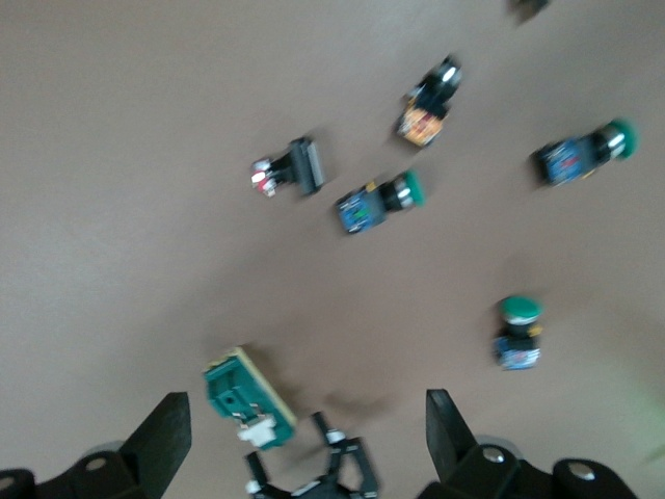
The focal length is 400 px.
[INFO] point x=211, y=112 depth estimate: 14.6 inches
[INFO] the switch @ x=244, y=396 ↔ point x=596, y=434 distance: 17.6 inches
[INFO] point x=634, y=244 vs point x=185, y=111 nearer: point x=185, y=111
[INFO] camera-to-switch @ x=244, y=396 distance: 16.5 inches
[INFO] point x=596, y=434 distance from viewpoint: 20.1 inches
